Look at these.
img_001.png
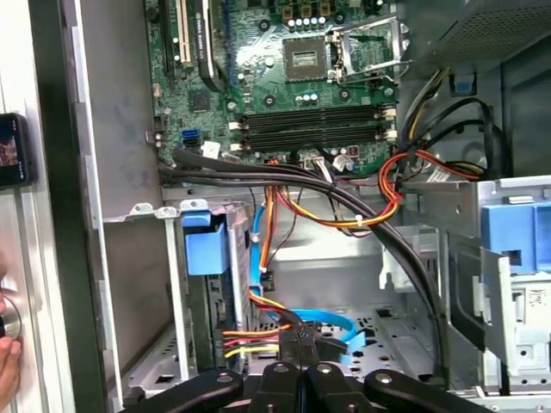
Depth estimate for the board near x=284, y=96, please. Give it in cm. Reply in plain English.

I'd say 34.1 cm.

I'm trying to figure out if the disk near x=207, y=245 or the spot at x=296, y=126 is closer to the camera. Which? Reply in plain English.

The disk near x=207, y=245 is the nearer one.

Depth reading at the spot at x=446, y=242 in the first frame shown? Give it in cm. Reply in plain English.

About 24.4 cm.

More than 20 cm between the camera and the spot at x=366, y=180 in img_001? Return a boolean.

true

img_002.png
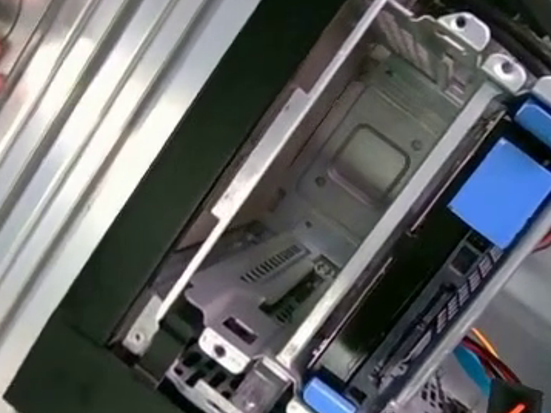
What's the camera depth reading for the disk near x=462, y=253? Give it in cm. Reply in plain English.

Maybe 17.8 cm.

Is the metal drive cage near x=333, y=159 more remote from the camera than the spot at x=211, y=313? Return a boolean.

true

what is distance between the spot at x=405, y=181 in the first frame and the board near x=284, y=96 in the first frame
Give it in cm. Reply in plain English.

Around 14.6 cm.

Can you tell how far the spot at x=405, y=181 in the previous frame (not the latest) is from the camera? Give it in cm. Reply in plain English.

Close to 32.8 cm.

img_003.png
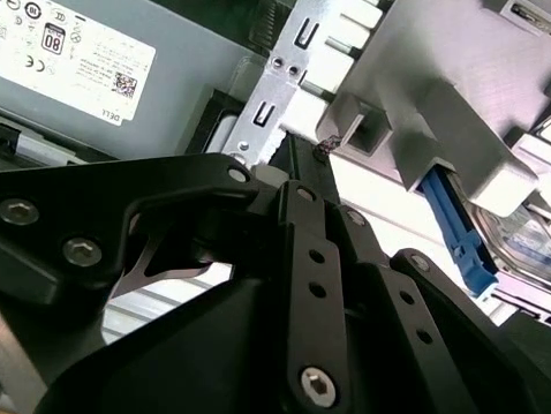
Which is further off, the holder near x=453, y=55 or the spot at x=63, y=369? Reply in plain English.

The holder near x=453, y=55 is further away.

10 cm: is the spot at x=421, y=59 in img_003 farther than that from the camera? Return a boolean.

true

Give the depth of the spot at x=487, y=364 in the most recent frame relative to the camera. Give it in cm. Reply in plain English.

Maybe 9.7 cm.

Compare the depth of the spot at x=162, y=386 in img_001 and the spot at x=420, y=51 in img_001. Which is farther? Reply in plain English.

The spot at x=420, y=51 in img_001 is more distant.

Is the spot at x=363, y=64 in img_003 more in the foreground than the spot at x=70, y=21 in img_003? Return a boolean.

false

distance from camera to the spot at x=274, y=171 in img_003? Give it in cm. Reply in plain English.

About 13.7 cm from the camera.

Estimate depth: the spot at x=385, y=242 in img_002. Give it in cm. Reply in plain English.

Approximately 18.4 cm.

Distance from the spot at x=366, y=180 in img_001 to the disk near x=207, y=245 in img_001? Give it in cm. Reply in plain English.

Somewhere around 19.1 cm.

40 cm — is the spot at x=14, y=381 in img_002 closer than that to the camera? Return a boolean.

true

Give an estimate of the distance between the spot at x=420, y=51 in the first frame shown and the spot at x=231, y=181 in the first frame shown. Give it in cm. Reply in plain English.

Estimated: 19.2 cm.

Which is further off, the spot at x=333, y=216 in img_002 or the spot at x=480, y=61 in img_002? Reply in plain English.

I think the spot at x=333, y=216 in img_002.

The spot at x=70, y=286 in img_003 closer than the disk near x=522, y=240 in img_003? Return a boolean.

true

